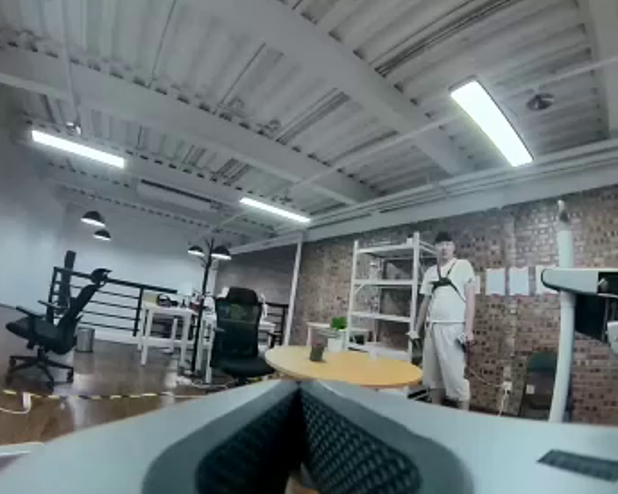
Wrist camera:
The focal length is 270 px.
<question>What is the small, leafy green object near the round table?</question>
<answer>A potted plant</answer>
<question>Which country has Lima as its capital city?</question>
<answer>Lima is the capital city of Peru.</answer>
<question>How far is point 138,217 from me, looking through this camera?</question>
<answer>21.0 ft</answer>
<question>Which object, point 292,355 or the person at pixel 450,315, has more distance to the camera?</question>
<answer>the person at pixel 450,315</answer>
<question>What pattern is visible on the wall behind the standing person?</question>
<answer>A brick pattern</answer>
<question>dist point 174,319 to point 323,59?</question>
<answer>15.9 ft</answer>
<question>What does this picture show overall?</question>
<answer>It shows a wide-angle view of a bright indoor workspace with a person standing near a round table, office chairs, shelving and a brick wall, seen past a gripper at the bottom edge.</answer>
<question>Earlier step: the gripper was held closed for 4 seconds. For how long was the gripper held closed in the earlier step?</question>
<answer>The gripper was held closed for 4 seconds.</answer>
